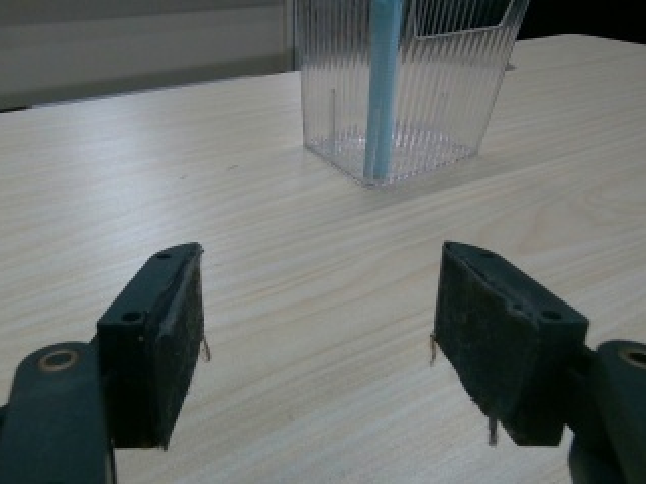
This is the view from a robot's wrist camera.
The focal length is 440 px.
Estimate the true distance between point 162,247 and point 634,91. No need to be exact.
Approx. 486 mm.
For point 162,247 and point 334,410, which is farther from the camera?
Point 162,247.
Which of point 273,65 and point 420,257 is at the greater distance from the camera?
Point 273,65.
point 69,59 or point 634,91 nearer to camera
Point 634,91.
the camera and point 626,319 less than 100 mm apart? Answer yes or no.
No.
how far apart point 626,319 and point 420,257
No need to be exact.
Approx. 82 mm.
